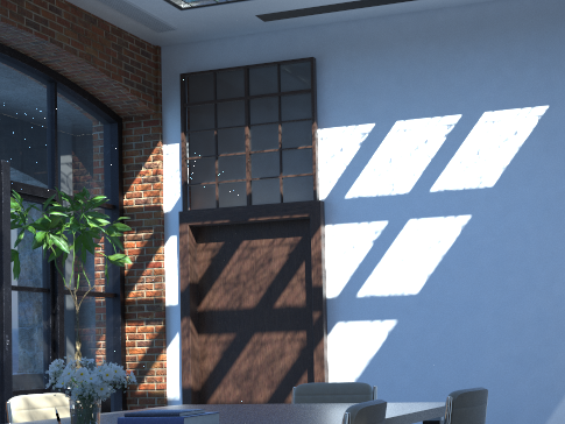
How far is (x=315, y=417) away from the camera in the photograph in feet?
15.3

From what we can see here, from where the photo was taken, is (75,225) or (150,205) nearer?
(75,225)

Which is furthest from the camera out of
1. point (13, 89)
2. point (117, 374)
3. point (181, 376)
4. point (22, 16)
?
point (181, 376)

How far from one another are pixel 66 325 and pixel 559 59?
4.72 m

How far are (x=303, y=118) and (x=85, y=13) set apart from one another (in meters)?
2.00

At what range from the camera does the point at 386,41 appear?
29.7ft

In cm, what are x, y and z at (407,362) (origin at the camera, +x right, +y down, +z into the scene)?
(105, 127, 861)

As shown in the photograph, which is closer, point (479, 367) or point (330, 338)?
point (479, 367)

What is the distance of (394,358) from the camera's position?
8666mm

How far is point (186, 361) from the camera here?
370 inches

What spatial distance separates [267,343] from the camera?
924 cm

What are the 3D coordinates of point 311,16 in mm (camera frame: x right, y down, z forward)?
(262, -1669, 9094)

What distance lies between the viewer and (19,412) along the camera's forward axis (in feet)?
17.9

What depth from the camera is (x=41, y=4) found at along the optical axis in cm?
843

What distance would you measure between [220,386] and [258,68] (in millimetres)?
2884

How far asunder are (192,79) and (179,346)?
2448 millimetres

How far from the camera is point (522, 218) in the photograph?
8.35m

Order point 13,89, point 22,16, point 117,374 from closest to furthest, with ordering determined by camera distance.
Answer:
point 117,374, point 22,16, point 13,89

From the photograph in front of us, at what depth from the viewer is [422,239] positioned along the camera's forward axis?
868 cm

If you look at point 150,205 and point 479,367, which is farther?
point 150,205

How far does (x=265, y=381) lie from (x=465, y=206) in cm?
239

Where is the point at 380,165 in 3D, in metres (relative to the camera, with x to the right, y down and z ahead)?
(0.84, -0.39, 8.92)

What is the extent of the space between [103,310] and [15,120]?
6.26 feet
